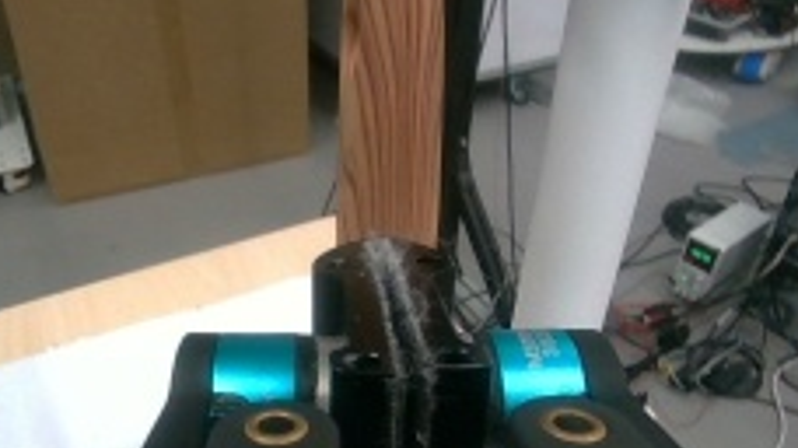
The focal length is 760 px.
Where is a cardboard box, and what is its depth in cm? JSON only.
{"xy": [152, 15], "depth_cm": 183.9}
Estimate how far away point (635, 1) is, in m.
0.115
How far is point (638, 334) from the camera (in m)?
1.553
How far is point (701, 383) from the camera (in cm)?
145.3
